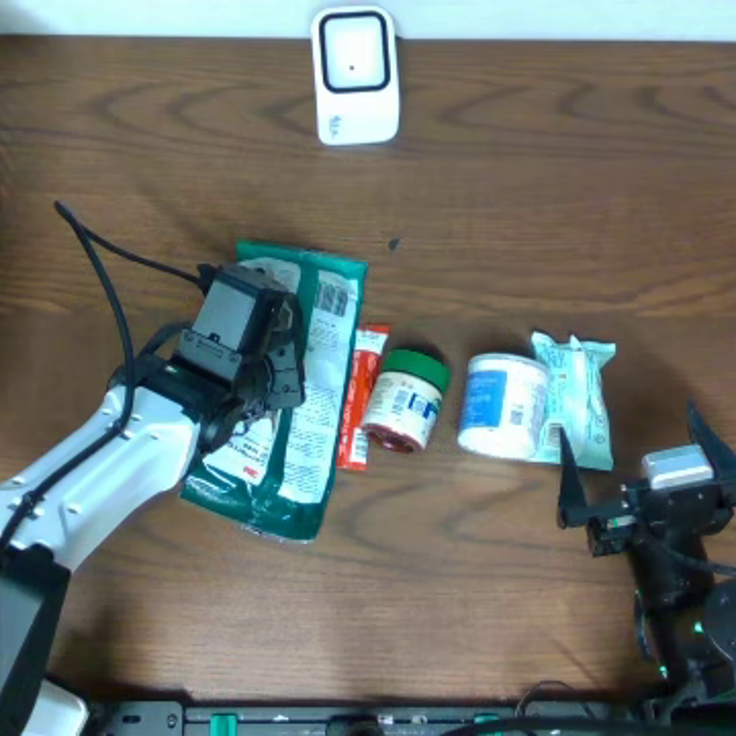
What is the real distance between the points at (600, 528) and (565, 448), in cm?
7.4
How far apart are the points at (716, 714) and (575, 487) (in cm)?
18.2
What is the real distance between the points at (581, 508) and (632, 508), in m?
0.037
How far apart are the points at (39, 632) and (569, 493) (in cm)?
42.6
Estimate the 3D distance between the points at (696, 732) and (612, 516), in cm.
15.6
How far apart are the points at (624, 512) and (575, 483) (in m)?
0.042
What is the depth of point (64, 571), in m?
0.443
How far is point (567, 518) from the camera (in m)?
0.714
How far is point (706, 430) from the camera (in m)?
0.724
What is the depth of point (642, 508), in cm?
69.6
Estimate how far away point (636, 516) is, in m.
0.694
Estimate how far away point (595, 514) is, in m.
0.701
